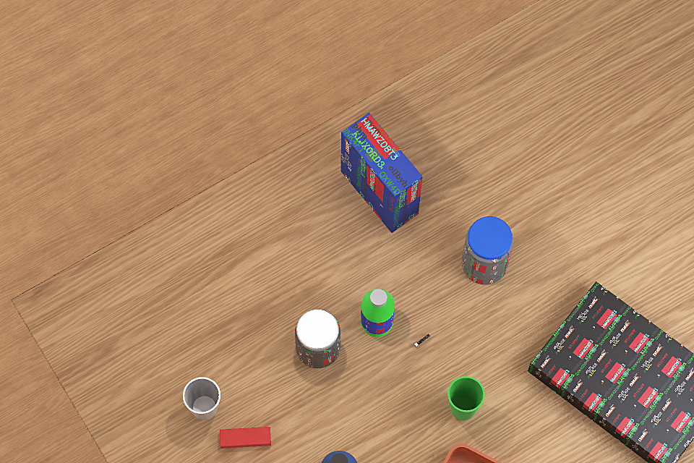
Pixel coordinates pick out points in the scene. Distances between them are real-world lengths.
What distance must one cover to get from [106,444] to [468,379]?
666mm

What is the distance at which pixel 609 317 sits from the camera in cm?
371.1

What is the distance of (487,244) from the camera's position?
143.98 inches

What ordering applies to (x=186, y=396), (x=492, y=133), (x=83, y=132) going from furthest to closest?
(x=83, y=132) → (x=492, y=133) → (x=186, y=396)

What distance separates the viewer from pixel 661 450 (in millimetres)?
3627

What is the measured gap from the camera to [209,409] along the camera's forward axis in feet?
12.141

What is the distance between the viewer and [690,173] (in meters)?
3.867

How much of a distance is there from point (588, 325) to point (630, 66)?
0.557m

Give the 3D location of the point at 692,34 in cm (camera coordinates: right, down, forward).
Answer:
(67.5, -38.5, 396.7)

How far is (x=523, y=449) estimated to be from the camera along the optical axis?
3683 millimetres

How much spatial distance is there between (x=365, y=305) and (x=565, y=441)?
44.2 cm

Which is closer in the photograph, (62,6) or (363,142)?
(363,142)

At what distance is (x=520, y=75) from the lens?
3935 mm

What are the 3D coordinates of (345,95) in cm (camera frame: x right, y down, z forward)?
(-0.3, -32.8, 487.6)

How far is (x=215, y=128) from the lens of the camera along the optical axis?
484.4 cm

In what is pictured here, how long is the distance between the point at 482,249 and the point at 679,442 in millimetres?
492

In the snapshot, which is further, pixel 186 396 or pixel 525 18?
pixel 525 18
